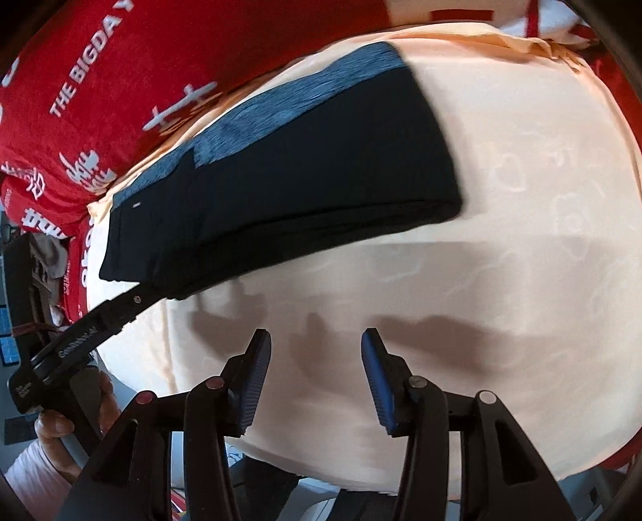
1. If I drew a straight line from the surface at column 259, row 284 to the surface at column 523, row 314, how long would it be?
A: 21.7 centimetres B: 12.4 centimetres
A
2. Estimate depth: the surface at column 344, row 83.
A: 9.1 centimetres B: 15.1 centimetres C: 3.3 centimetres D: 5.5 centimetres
B
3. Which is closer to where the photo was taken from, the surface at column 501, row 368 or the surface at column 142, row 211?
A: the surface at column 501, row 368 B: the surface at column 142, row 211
A
